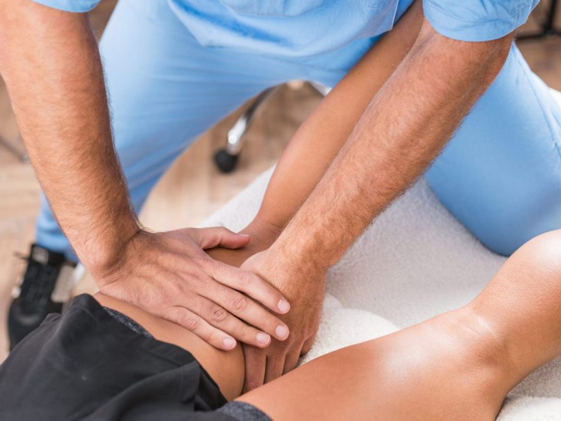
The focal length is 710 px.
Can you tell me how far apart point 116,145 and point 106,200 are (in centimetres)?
44

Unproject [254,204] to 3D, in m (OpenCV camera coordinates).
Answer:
(-0.05, -0.01, 1.34)

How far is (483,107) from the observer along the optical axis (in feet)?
4.16

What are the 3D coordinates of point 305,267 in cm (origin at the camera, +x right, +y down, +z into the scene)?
(4, 8, 103)

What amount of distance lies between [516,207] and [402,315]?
1.09 ft

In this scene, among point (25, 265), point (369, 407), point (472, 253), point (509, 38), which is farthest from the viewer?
point (25, 265)

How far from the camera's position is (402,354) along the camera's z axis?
0.89 meters

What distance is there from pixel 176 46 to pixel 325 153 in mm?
406

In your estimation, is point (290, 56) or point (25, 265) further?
point (25, 265)

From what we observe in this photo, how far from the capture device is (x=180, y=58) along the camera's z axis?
141 cm

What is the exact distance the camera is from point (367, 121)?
3.52 ft

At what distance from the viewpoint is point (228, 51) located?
136 cm

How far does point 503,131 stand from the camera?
1.27 metres

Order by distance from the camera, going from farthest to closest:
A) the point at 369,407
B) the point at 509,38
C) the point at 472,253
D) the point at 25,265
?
the point at 25,265 → the point at 472,253 → the point at 509,38 → the point at 369,407

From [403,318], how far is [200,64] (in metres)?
0.65

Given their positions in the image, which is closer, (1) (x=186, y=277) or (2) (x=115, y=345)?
(2) (x=115, y=345)

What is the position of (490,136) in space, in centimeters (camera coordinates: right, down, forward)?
(38, -13, 128)

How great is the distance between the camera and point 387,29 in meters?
1.25

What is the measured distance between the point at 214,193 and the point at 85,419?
1516 mm

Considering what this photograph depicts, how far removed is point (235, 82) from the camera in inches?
58.0

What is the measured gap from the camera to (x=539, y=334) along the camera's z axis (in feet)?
3.08

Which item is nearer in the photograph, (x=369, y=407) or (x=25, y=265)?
(x=369, y=407)

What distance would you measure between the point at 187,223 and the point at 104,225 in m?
1.04
